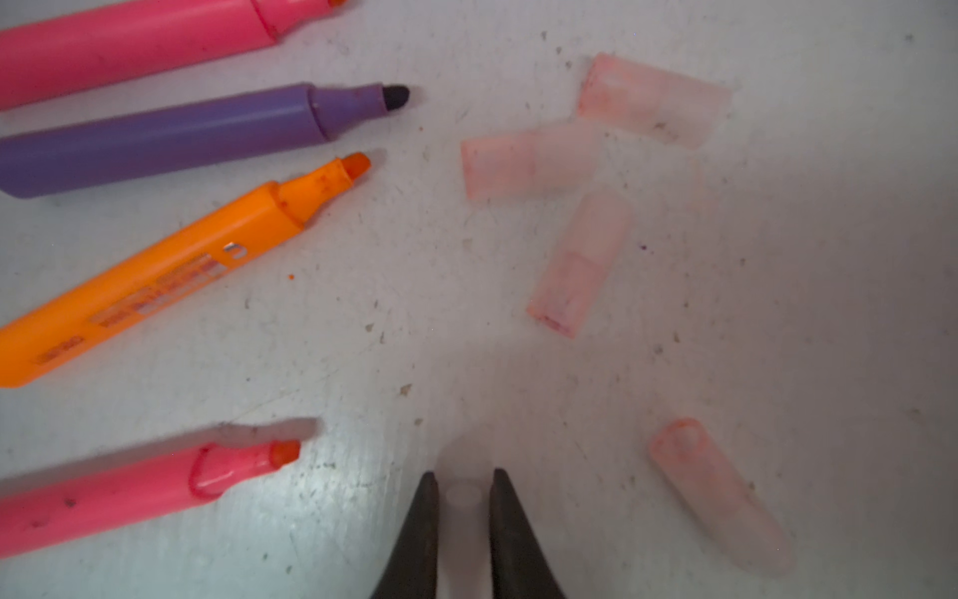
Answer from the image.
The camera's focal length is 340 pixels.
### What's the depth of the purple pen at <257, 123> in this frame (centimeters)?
9.1 cm

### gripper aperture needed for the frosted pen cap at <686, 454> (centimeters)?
1.5 cm

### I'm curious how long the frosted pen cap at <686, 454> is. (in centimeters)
5.1 cm

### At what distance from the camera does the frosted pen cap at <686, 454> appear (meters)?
0.092 m

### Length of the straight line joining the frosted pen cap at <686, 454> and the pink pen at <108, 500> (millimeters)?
154 mm

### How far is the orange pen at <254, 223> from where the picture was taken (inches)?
3.5 in

